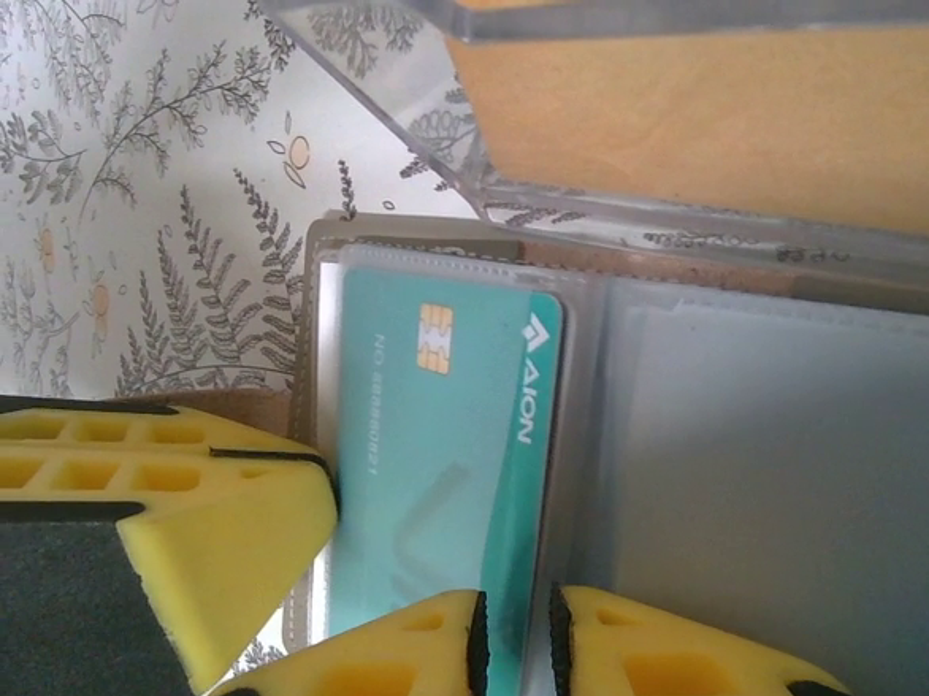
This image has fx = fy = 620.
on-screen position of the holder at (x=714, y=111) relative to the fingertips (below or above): above
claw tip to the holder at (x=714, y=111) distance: 73 millimetres
